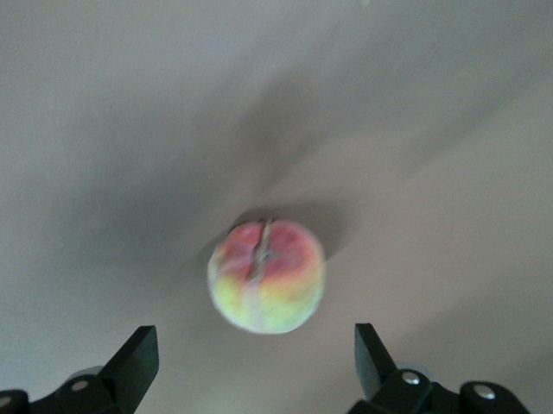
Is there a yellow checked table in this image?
No.
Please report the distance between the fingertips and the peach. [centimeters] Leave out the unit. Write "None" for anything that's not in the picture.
5.3
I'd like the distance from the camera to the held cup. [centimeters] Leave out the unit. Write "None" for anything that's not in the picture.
None
